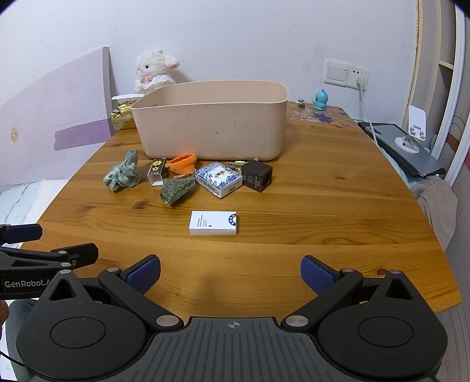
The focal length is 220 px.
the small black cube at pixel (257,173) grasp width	0.05m.
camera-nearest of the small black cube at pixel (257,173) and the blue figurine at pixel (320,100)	The small black cube.
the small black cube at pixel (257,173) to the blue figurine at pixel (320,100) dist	0.48m.
